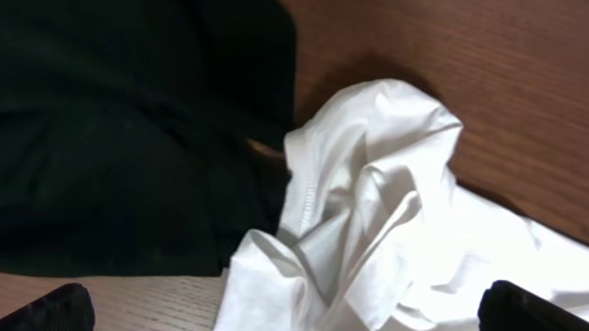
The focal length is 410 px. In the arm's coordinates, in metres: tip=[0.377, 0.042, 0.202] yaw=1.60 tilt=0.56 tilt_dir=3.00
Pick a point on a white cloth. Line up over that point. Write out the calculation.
White cloth: at (354, 290)
Where the gripper would land: (256, 233)
Offset right in the image ≈ 0.064 m
Offset up in the image ≈ -0.035 m
Image right, in the arm's axes = (cos(yaw), sin(yaw)) = (cos(1.60), sin(1.60)) = (-0.029, 1.000)
Image up, in the arm's axes = (-sin(yaw), cos(yaw)) = (-1.000, -0.029)
Move = offset right · image right + offset up · image up = 0.064 · (-0.029, 1.000) + (-0.035) · (-1.000, -0.029) = (0.033, 0.065) m
New position = tip + move = (0.377, 0.042) + (0.033, 0.065) = (0.410, 0.107) m
Distance to move = √(0.033² + 0.065²) = 0.073 m
Lined up before the move (within 0.02 m)? 0.073 ≥ 0.02, so no
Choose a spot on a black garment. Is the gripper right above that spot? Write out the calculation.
Black garment: at (88, 45)
Where the gripper would land: (256, 233)
Offset right in the image ≈ -0.103 m
Offset up in the image ≈ 0.112 m
Image right, in the arm's axes = (cos(yaw), sin(yaw)) = (cos(1.60), sin(1.60)) = (-0.029, 1.000)
Image up, in the arm's axes = (-sin(yaw), cos(yaw)) = (-1.000, -0.029)
Move = offset right · image right + offset up · image up = -0.103 · (-0.029, 1.000) + 0.112 · (-1.000, -0.029) = (-0.109, -0.106) m
New position = tip + move = (0.377, 0.042) + (-0.109, -0.106) = (0.268, -0.064) m
Distance to move = √((-0.109)² + (-0.106)²) = 0.152 m
Lined up (within 0.02 m)? 0.152 ≥ 0.02, so no
